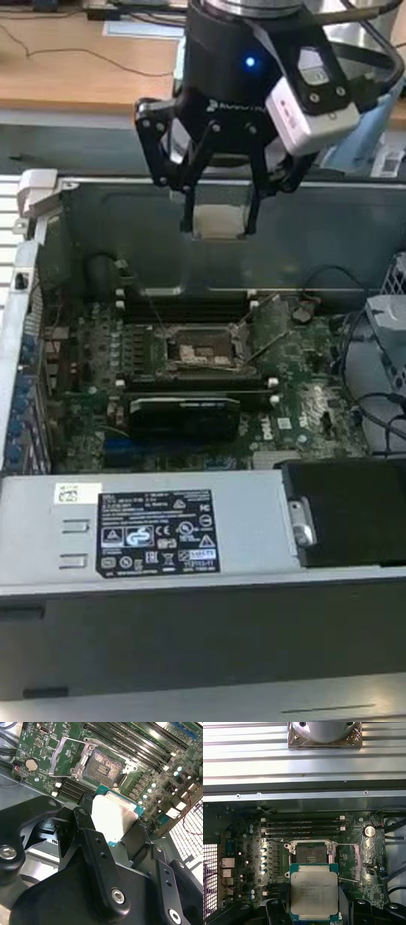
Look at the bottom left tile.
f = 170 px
depth reading for the surface at 174,897:
76 millimetres
depth of the surface at 50,791:
320 millimetres
the surface at 37,807 or the surface at 172,913 in front:
the surface at 172,913
